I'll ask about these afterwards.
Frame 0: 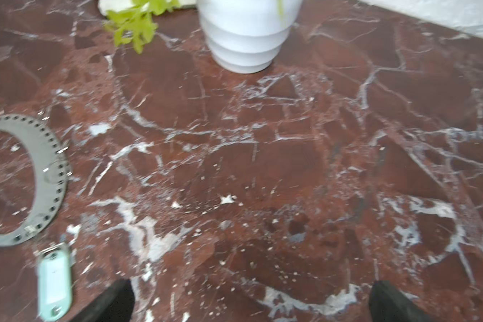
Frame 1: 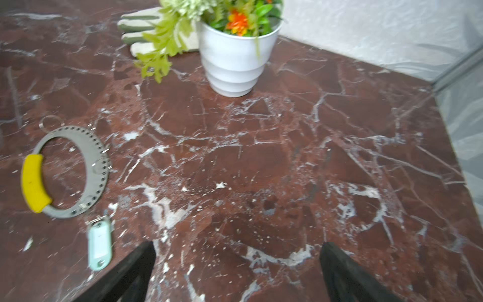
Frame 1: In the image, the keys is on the left.
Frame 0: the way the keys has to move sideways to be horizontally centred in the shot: right.
